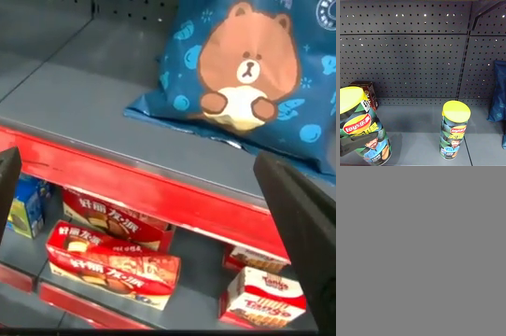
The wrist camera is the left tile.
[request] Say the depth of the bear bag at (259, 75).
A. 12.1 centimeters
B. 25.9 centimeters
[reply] B.
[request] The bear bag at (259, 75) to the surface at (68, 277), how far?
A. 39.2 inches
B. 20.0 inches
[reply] B.
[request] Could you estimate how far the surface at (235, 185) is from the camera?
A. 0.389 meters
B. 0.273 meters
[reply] B.
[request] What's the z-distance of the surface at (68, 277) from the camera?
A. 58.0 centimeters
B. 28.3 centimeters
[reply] A.
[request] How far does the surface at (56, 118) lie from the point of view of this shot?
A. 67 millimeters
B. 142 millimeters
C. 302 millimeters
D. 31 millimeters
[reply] C.
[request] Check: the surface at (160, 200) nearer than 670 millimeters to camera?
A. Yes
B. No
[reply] A.
